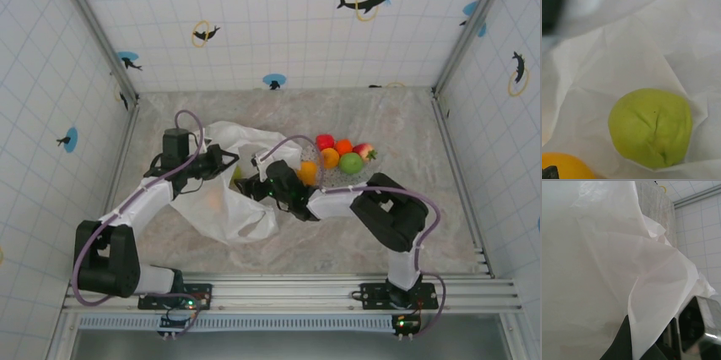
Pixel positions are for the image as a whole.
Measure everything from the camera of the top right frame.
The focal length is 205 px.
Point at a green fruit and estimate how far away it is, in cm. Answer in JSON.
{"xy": [650, 128], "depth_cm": 15.4}
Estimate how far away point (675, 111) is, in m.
0.16
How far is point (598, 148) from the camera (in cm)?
22.6
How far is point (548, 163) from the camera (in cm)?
14.9
